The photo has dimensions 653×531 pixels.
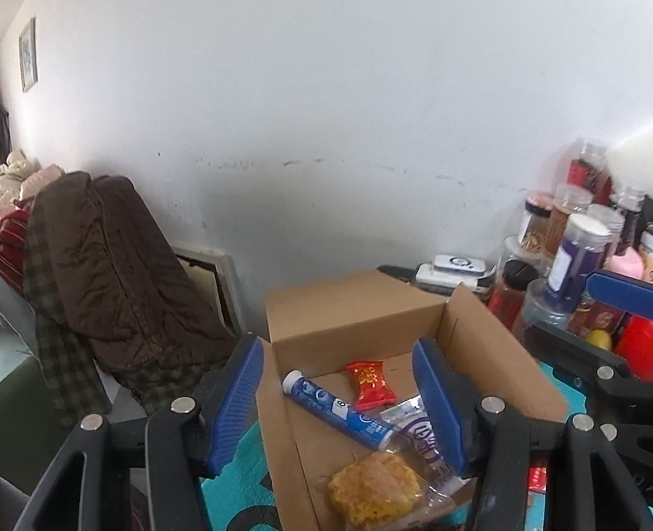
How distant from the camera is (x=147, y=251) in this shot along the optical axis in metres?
0.707

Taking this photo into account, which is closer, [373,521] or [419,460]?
[373,521]

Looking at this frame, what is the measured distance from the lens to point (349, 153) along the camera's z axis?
1.895 ft

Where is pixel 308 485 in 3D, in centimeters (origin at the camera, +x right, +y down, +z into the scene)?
(-2.0, 23.2, 28.7)

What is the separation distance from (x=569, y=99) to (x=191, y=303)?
3.030 feet

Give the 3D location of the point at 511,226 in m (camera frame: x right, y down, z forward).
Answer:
(0.330, -0.068, 0.511)

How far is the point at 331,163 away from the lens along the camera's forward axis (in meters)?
0.604

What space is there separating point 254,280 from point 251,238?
0.133 metres

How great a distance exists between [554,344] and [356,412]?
0.272 m

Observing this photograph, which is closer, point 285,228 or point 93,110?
point 285,228

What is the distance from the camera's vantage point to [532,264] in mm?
442

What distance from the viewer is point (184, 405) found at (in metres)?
0.074

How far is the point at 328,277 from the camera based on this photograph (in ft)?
2.485

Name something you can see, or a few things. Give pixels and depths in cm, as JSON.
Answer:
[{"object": "blue tube", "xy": [336, 409], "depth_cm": 34.3}, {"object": "small red packet", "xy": [371, 383], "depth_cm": 37.3}, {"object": "open box", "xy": [363, 316], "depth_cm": 39.4}]

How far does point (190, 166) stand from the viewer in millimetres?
761

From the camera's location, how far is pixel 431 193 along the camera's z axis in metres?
0.550

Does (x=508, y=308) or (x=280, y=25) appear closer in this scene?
(x=508, y=308)

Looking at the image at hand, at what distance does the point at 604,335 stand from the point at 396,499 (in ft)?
1.307
